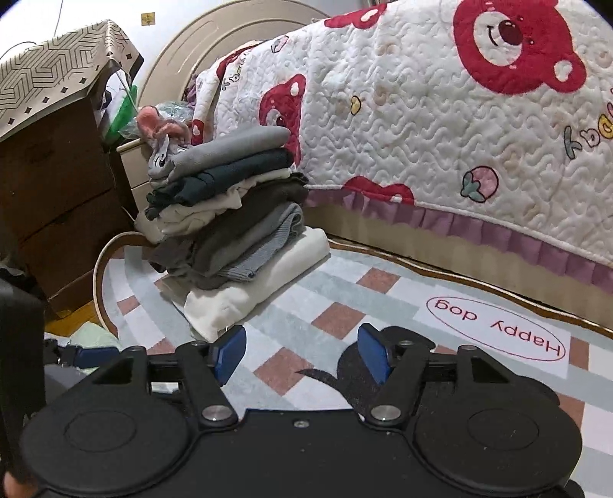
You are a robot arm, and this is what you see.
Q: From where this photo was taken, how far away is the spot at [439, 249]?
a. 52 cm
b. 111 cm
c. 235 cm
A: a
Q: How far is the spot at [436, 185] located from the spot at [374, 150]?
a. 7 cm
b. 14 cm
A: b
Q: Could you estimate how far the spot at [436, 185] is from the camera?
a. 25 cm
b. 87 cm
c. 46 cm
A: c
